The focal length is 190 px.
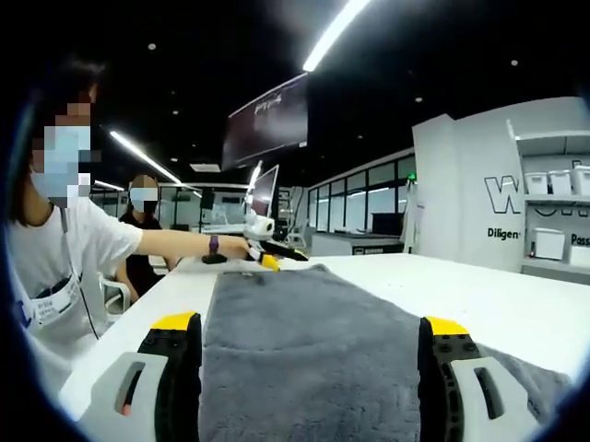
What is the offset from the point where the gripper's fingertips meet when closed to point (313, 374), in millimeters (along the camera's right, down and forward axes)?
(-4, 90, 30)

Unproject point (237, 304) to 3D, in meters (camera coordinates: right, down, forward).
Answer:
(-0.128, 0.135, 0.323)

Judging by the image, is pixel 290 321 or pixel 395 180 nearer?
pixel 290 321

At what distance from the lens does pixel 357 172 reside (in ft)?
16.659

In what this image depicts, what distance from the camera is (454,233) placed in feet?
6.527

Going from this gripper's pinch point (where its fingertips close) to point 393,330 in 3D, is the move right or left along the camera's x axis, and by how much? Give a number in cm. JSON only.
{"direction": "right", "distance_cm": 11.6}

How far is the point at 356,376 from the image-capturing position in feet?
0.498

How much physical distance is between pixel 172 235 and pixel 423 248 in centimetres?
284.0

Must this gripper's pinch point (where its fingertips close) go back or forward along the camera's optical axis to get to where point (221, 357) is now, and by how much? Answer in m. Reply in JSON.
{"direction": "forward", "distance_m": 0.040}

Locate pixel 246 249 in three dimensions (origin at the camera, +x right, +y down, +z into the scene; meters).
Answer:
(-0.159, 0.049, 0.494)

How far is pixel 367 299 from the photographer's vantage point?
0.371m

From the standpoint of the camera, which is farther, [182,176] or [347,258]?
[182,176]

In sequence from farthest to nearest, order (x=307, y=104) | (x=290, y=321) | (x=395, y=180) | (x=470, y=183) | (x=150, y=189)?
(x=395, y=180), (x=470, y=183), (x=150, y=189), (x=307, y=104), (x=290, y=321)

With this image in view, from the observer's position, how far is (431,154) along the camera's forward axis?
2262mm

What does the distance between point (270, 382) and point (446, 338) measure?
6.13 inches

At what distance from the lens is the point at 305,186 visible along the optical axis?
5803 millimetres

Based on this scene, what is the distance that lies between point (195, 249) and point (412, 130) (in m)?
3.384

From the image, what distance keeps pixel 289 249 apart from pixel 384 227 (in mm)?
3511

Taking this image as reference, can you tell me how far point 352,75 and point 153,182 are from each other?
2.259 meters

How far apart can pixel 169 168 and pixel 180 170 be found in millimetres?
412

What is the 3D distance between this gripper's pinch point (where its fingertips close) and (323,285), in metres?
0.351

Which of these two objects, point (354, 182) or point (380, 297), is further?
point (354, 182)

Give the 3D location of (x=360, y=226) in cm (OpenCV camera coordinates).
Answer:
(139.6, -12.0, 492.7)

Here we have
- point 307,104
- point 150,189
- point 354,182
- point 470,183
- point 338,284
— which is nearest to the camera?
point 338,284

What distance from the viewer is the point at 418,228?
2.467 metres

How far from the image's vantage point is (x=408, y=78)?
150.2cm

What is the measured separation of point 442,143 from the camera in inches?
80.96
